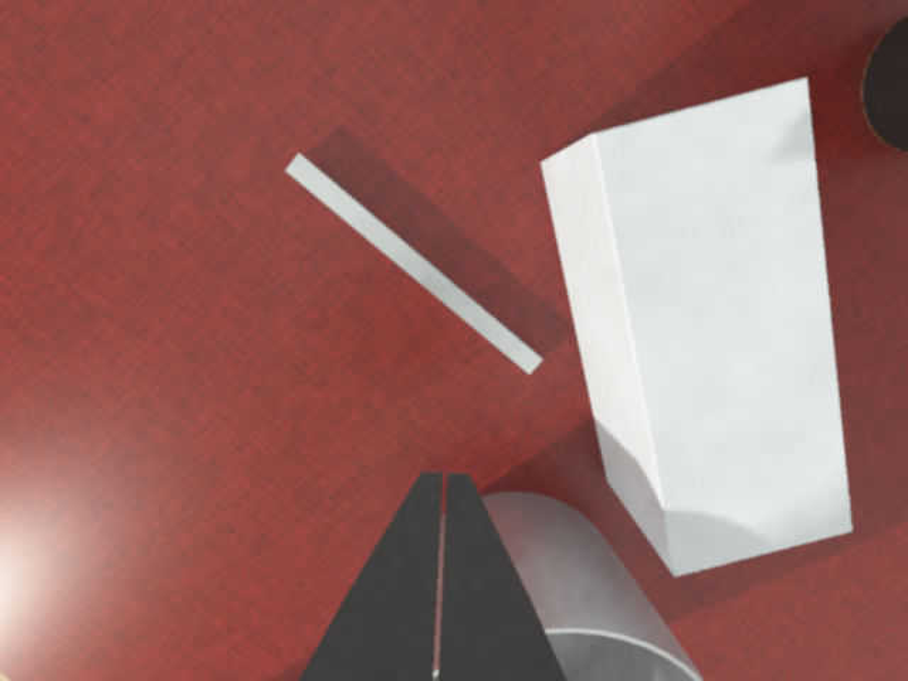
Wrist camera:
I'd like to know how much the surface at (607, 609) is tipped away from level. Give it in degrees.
87
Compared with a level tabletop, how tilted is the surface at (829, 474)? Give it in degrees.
0
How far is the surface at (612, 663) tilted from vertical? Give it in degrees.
4
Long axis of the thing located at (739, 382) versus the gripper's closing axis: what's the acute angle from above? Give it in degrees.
73
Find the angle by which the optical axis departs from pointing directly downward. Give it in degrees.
12
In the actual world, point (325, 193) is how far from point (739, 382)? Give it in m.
0.194
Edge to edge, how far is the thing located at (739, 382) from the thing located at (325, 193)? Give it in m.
0.022
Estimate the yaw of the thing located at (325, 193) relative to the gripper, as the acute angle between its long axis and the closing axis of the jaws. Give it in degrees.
38
